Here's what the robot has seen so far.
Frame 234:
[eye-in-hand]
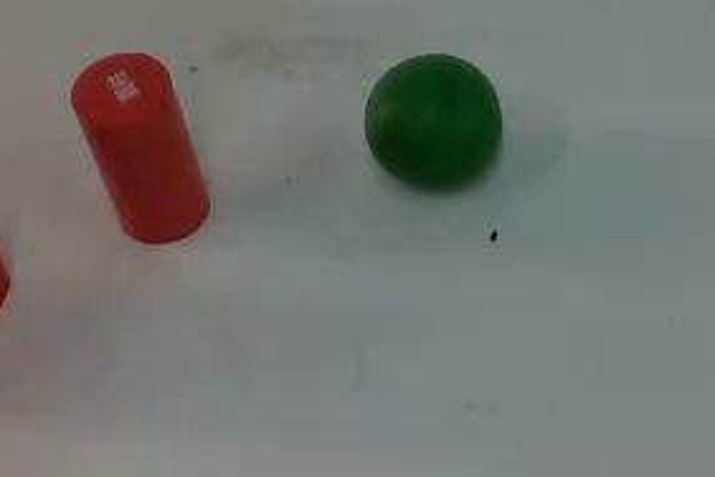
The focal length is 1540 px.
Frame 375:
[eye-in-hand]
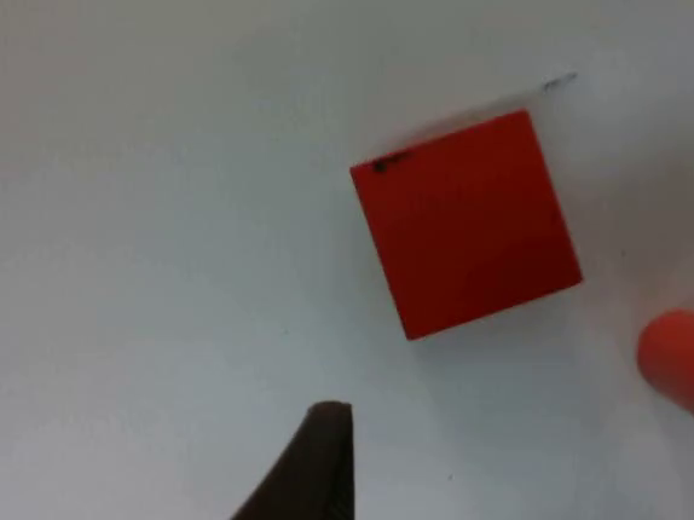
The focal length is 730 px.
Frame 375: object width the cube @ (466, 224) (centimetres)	4.9
